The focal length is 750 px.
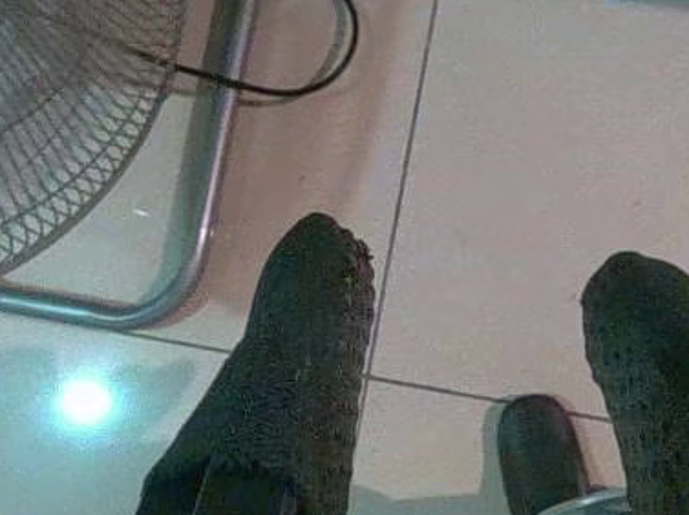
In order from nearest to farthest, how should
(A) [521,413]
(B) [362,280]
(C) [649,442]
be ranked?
(C) [649,442], (B) [362,280], (A) [521,413]

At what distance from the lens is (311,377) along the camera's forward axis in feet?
0.240

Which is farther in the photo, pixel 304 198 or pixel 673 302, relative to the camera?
pixel 304 198

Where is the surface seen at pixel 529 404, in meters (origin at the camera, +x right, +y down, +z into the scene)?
(0.154, 0.123, 0.603)

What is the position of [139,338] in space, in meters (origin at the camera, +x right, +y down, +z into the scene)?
(-0.178, 0.072, 0.674)

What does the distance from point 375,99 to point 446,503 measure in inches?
14.09

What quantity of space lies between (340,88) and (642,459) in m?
0.618

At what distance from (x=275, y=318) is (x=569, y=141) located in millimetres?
605

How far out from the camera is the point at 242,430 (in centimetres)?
6.5

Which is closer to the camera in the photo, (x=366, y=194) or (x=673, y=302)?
(x=673, y=302)

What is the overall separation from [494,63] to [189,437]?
63.4 cm

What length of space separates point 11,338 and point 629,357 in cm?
69.5

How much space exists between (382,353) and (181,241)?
0.202 metres

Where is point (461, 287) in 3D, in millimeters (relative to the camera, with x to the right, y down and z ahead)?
(103, 27, 640)

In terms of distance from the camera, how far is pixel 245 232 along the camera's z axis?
0.671 meters

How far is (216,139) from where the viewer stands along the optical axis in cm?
65.9

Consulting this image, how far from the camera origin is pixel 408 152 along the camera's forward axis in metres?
0.658

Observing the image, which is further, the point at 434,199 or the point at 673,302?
the point at 434,199

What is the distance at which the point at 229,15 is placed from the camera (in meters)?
0.678

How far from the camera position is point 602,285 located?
3.71 inches

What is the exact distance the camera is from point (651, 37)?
63.0 centimetres

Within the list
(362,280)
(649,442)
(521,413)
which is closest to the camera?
(649,442)

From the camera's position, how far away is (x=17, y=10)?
0.436 m
